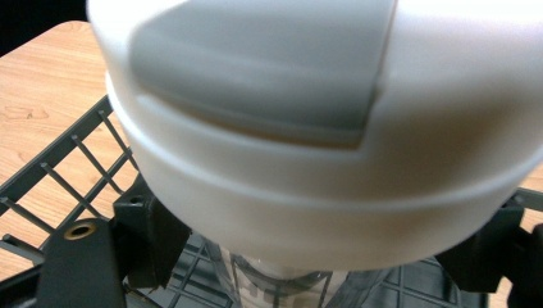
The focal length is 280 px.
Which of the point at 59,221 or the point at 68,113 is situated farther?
the point at 68,113

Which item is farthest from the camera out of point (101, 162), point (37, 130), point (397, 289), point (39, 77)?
point (39, 77)

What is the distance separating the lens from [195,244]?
193 mm

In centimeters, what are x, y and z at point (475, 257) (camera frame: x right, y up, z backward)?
(5.1, -2.6, -6.9)

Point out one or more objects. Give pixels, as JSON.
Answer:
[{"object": "white flip-top cap", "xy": [307, 128]}]

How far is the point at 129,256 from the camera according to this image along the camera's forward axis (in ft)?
0.23

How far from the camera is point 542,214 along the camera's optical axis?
215 mm

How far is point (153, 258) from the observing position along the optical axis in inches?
2.82

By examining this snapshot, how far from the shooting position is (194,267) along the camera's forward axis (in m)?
0.18

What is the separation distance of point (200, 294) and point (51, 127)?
0.25m

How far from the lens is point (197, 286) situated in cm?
17.5

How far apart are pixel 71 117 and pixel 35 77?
10.9 centimetres

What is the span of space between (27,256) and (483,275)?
14.5 cm

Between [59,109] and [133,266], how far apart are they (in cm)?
31.9

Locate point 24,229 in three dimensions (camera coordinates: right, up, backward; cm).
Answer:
(-19.5, -6.0, -21.9)

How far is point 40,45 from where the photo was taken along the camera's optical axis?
39.8 centimetres

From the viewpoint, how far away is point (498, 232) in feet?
0.22

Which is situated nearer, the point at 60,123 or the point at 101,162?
the point at 101,162
